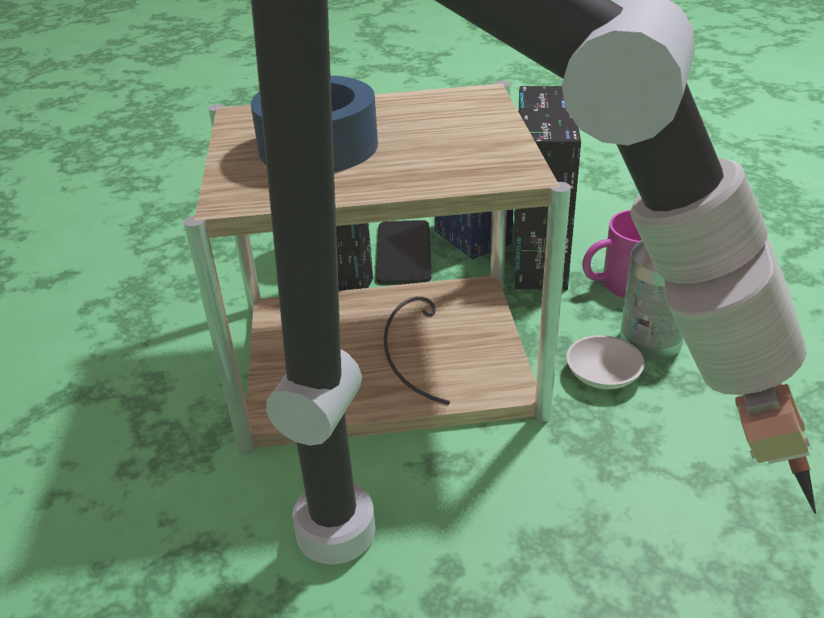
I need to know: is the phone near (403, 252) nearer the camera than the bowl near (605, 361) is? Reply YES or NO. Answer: NO
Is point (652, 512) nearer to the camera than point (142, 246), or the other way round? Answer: That's point (652, 512).
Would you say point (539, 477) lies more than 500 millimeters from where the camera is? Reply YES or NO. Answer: YES
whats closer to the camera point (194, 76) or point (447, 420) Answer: Point (447, 420), by the look of it.
